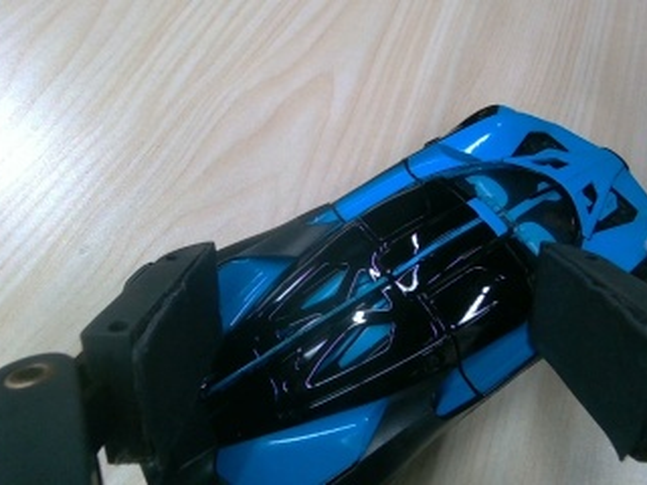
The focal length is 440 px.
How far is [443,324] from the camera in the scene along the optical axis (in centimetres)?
9.2

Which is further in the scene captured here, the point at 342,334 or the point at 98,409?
the point at 342,334

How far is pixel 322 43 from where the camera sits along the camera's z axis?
0.629ft

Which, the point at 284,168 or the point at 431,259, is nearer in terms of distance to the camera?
the point at 431,259

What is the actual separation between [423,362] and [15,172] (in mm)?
159

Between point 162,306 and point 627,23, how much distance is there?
23.1 cm

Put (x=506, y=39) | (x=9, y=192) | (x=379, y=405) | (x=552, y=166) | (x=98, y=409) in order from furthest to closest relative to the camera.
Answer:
(x=506, y=39), (x=9, y=192), (x=552, y=166), (x=379, y=405), (x=98, y=409)

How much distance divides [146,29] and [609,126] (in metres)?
0.200

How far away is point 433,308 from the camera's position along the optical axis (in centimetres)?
9.0

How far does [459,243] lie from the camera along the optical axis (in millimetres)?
97

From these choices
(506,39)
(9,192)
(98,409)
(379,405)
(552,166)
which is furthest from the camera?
(506,39)

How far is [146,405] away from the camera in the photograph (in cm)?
6.3

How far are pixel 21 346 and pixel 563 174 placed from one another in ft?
0.536

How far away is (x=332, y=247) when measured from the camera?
0.096 m

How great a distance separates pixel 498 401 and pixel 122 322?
99 millimetres

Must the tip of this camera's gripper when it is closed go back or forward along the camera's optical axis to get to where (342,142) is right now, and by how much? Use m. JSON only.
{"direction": "forward", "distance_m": 0.051}

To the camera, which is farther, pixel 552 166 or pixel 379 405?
pixel 552 166

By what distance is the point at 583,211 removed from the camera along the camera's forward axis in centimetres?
11.1

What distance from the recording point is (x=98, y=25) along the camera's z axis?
7.98 inches

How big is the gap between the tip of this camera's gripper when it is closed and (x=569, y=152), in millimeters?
67

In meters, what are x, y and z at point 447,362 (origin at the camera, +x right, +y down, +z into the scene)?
(0.028, 0.027, 0.097)

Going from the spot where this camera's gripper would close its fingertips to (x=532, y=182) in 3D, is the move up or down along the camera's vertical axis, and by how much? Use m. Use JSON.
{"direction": "up", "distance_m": 0.024}

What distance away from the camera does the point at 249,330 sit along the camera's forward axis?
0.296 feet

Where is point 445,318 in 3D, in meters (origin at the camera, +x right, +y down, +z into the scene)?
(0.026, 0.016, 0.093)

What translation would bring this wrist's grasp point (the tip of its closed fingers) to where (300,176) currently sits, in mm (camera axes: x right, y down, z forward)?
(-21, -31, 44)

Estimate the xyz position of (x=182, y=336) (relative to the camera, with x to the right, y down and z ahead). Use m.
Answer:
(-0.024, 0.016, 0.075)

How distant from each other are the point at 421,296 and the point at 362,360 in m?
0.017
